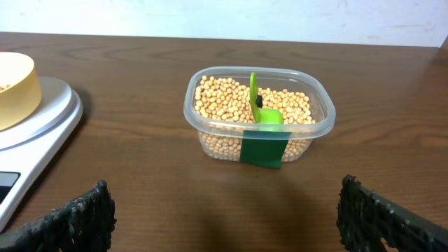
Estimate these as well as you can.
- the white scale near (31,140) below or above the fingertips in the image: above
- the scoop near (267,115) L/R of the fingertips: right
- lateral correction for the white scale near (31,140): left
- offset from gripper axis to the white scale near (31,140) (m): 0.22 left, 0.05 down
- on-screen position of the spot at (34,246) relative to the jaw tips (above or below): below
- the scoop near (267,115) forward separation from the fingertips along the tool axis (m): 0.15
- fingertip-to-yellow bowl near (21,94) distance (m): 0.26
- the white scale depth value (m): 0.25
